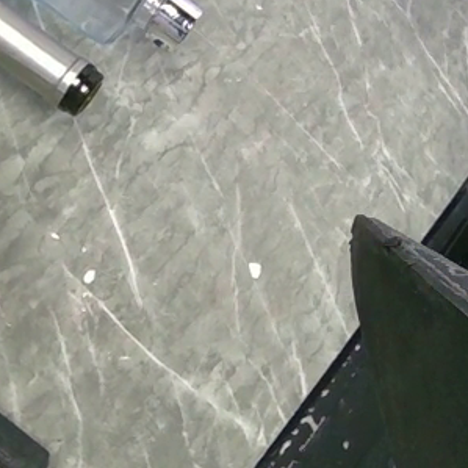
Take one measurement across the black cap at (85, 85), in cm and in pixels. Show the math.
Real span: about 2.6 cm
Edge pixels: (67, 112), (97, 70)
Span in the image = sqrt((97 - 67)^2 + (112 - 70)^2) = 52 px
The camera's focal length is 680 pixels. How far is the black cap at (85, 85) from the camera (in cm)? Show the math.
Distance = focal length * real span / span in the image = 680 * 2.6 / 52 = 34.0 cm
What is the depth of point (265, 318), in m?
0.401
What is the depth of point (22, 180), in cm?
37.4
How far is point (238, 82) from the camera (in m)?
0.481
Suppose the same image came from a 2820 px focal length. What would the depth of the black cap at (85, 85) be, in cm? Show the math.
Distance = focal length * real span / span in the image = 2820 * 2.6 / 52 = 141.0 cm
